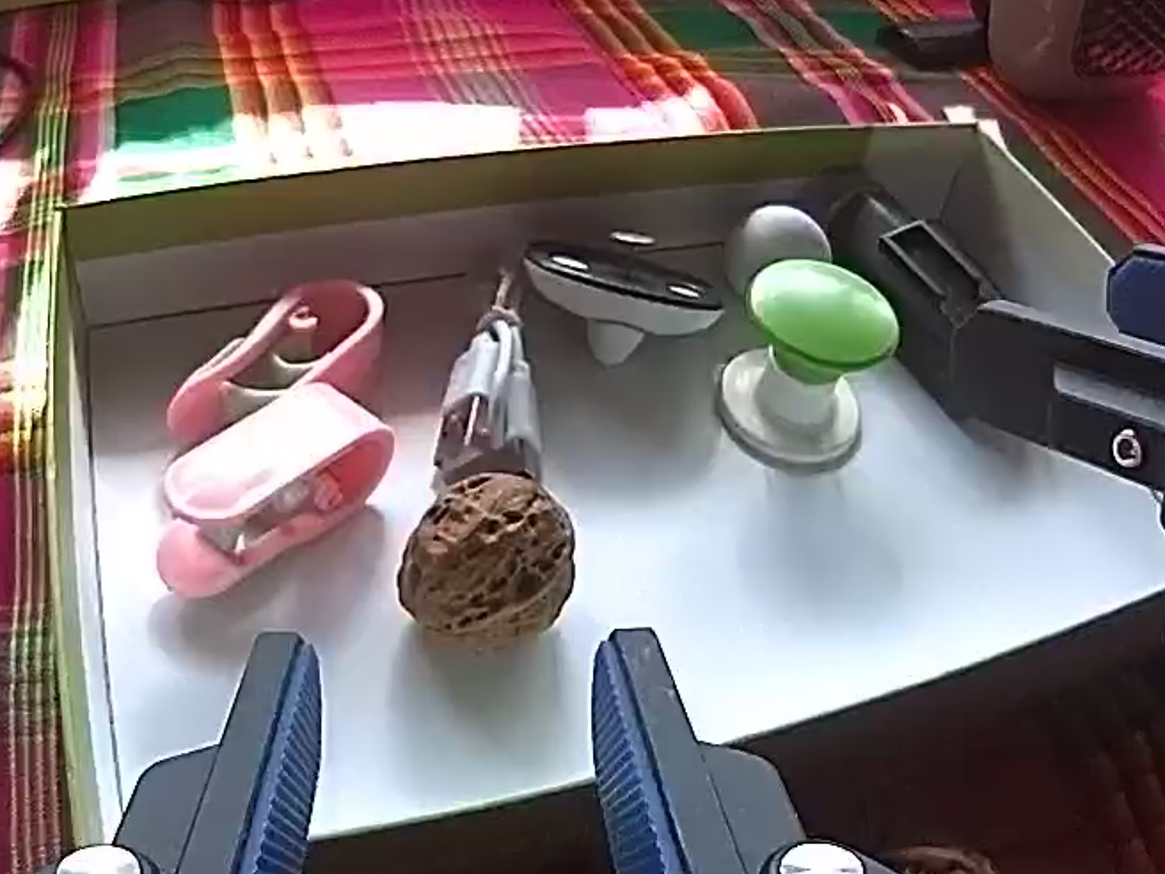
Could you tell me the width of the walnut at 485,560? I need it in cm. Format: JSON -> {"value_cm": 2.9}
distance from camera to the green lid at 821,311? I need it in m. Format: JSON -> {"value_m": 0.216}
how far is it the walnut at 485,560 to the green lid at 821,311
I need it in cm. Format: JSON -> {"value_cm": 9.2}
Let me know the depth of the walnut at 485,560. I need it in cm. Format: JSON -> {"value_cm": 17.6}
